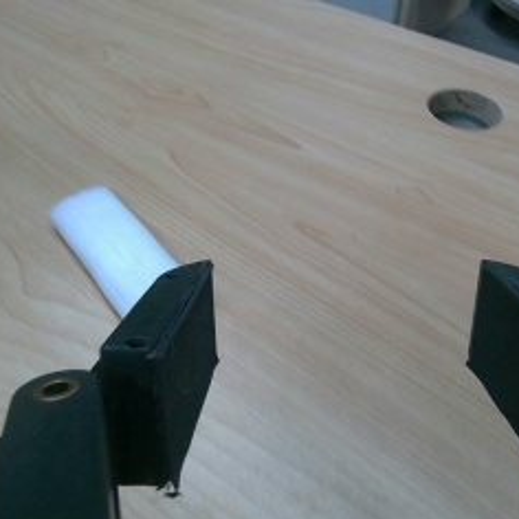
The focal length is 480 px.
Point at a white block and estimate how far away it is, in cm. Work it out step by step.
Pixel: (108, 249)
Endpoints: (84, 265), (138, 219)
Span in pixels = sqrt((138 - 84)^2 + (265 - 219)^2) = 71 px
Physical span ≈ 3.1 cm
Depth = focal length * physical span / span in pixels = 480 * 3.1 / 71 = 21.0 cm
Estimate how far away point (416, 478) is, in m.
0.165
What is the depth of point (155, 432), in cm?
7.1
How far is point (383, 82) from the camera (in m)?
0.332
